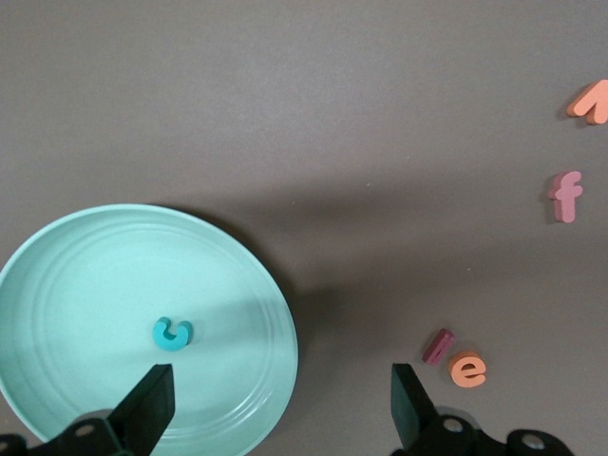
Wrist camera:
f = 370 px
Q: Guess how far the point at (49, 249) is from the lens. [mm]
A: 228 mm.
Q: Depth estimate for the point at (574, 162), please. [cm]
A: 23.6 cm.
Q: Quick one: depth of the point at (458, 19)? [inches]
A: 8.6 in.
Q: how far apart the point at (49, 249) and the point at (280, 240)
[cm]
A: 14.4 cm.
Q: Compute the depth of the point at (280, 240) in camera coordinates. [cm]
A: 24.6 cm.
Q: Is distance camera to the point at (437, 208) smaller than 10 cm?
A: No.
